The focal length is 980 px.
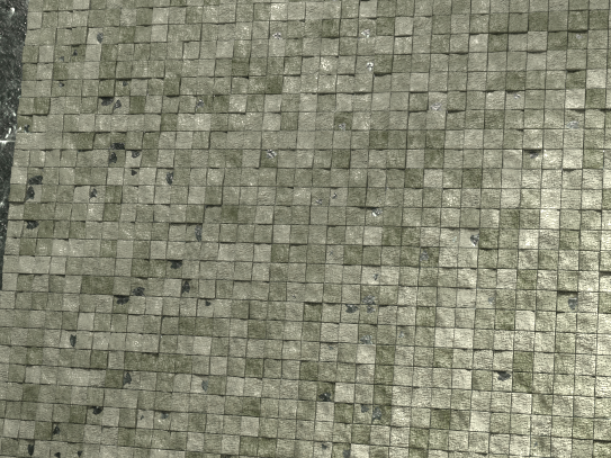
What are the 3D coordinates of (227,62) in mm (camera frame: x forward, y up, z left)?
(1118, 183, 83)

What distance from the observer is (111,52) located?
1.17 meters

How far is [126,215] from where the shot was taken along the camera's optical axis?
1.14 metres

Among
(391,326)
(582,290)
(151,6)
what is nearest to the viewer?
(582,290)

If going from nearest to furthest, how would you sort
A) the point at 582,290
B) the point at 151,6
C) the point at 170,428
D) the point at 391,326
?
1. the point at 582,290
2. the point at 391,326
3. the point at 170,428
4. the point at 151,6

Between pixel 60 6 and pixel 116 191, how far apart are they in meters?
0.24

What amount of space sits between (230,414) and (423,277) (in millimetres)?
254

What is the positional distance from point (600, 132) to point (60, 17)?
64 centimetres

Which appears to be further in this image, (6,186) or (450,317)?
(6,186)

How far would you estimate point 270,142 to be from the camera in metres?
1.09

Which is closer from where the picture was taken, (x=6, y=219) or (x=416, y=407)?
(x=416, y=407)

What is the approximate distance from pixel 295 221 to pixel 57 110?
1.06ft

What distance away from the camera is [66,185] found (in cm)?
117

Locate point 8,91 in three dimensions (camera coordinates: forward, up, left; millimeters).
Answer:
(1219, 159, 341)

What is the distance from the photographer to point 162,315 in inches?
43.4

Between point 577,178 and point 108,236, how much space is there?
524 millimetres

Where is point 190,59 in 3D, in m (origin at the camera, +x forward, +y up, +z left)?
(1.13, 0.19, 0.12)

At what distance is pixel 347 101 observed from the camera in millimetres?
1058

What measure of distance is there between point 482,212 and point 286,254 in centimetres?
22

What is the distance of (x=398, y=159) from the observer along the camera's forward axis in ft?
3.37

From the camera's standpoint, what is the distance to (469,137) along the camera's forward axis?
1.00 metres

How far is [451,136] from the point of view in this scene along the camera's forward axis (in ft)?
3.32

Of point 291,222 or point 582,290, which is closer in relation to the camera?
point 582,290
